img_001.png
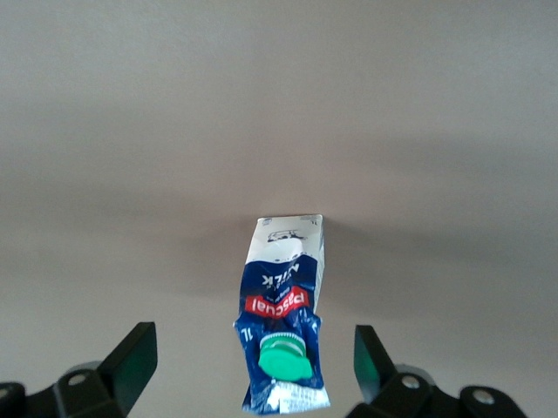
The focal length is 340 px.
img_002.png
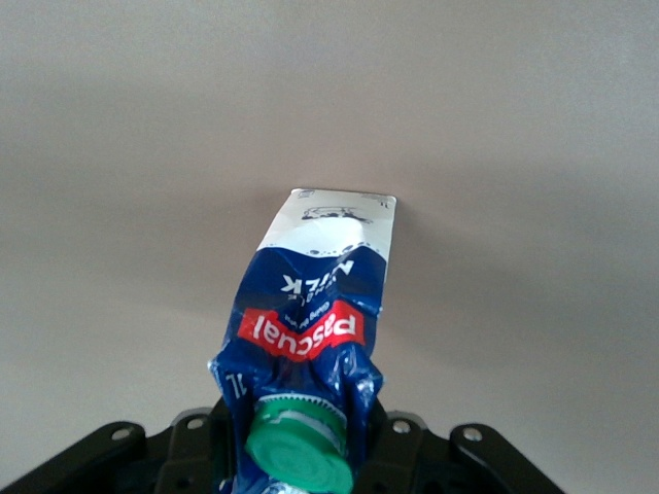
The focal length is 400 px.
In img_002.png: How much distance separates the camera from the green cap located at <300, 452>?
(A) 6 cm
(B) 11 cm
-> (B) 11 cm
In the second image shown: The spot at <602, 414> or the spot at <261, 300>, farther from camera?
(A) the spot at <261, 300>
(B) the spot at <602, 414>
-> (B) the spot at <602, 414>
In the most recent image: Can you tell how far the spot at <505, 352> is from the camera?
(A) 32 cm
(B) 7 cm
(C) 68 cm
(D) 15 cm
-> (A) 32 cm
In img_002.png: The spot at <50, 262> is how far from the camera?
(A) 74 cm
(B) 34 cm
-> (B) 34 cm
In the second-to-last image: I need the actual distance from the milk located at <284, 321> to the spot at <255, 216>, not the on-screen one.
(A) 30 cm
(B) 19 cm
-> (B) 19 cm
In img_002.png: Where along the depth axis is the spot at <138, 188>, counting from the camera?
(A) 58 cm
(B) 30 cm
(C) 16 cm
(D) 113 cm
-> (B) 30 cm
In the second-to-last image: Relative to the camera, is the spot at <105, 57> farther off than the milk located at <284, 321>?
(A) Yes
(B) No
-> (A) Yes
